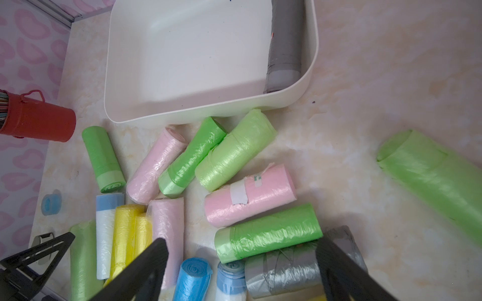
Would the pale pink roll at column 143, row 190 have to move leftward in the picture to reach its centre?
No.
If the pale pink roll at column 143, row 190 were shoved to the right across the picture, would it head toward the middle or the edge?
The middle.
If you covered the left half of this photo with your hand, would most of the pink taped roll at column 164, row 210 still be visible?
No.
